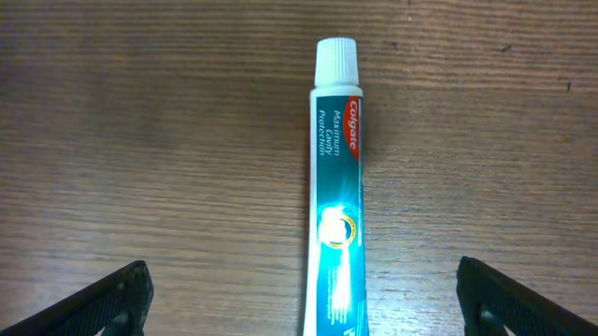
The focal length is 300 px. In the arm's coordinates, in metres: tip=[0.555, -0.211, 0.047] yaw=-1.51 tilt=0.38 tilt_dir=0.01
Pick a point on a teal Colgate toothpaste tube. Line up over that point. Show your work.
Teal Colgate toothpaste tube: pixel (334, 300)
Spot straight below the gripper: (294, 234)
Error right in the picture: about 0.018 m
Error up in the picture: about -0.025 m
Picture right, in the arm's axes = (cos(yaw), sin(yaw)) = (cos(-1.51), sin(-1.51)) = (0.061, -0.998)
Picture up, in the arm's axes = (-sin(yaw), cos(yaw)) = (0.998, 0.061)
Move = error right * picture right + error up * picture up = 0.018 * (0.061, -0.998) + (-0.025) * (0.998, 0.061) = (-0.024, -0.019) m
Target = tip + move = (0.555, -0.211) + (-0.024, -0.019) = (0.531, -0.230) m
Distance to move = sqrt((-0.024)^2 + (-0.019)^2) = 0.031 m
Lined up to begin with (within 0.02 m)? 0.031 >= 0.02, so no
